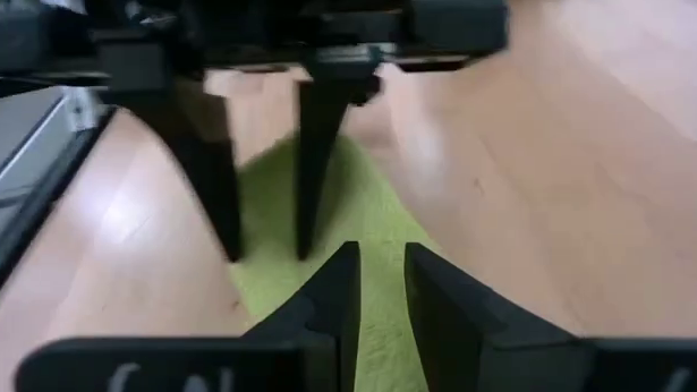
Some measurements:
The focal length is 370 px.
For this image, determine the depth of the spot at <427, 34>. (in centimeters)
I'd say 12.0 centimeters.
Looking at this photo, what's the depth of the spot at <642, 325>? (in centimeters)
The depth is 13.4 centimeters.
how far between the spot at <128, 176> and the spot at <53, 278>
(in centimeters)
It's about 8.1 centimeters.
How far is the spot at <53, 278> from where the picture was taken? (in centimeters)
Depth: 20.7 centimeters.
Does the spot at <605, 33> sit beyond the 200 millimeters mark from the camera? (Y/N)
Y
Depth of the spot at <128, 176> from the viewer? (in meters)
0.259 meters or so.
